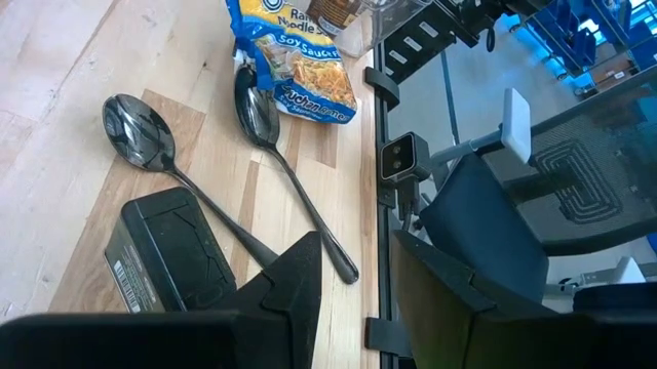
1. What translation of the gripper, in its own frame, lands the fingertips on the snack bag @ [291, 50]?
left 46 mm, up 70 mm and forward 222 mm
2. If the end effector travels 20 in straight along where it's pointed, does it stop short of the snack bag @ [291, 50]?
no
